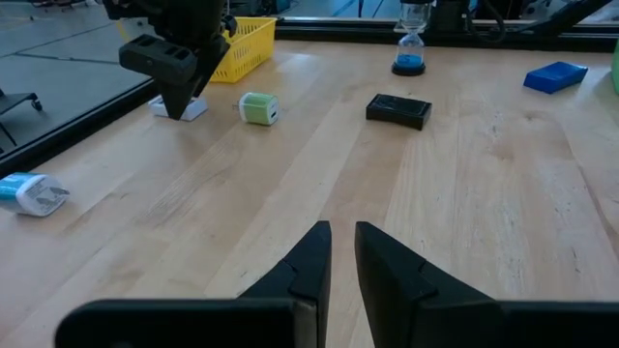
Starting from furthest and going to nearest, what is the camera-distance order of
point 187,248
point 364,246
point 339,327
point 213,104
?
point 213,104 > point 187,248 > point 339,327 > point 364,246

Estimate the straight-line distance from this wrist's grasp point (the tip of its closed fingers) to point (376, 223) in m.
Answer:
0.12

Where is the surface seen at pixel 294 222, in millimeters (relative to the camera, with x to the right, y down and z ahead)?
(-13, 33, 232)

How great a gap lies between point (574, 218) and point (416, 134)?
0.470ft

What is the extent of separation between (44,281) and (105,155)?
0.513 ft

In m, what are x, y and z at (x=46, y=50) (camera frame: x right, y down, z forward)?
(-3.128, -1.499, 3.660)

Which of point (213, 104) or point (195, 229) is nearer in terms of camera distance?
point (195, 229)

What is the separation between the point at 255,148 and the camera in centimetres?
31.5

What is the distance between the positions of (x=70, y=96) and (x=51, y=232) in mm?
3140

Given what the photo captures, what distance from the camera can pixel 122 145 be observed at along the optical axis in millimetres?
338

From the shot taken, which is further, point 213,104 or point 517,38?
point 517,38

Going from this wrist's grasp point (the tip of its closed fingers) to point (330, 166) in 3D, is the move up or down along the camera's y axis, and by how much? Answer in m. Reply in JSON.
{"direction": "up", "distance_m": 0.029}

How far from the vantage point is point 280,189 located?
0.862 ft

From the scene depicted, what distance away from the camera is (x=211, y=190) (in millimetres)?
268

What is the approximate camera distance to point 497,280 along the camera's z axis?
184 mm

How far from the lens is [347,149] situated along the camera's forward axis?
0.989 feet

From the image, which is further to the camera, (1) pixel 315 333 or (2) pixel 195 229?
(2) pixel 195 229

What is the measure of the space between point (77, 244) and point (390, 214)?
0.23m

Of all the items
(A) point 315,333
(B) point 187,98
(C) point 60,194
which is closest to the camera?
(A) point 315,333

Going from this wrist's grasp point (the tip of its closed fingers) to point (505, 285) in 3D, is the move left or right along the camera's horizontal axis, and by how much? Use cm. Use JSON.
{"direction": "right", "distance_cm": 10.3}

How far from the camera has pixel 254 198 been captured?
256mm

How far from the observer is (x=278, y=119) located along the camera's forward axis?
1.171 ft

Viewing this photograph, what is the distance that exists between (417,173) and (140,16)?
296 millimetres

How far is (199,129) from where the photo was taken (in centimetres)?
35.4

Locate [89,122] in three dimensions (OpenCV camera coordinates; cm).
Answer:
(-26.1, -6.5, 36.4)

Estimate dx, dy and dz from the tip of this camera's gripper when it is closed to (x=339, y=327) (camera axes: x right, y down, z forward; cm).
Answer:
(0.5, 6.2, 6.0)

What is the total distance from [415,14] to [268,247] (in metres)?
0.35
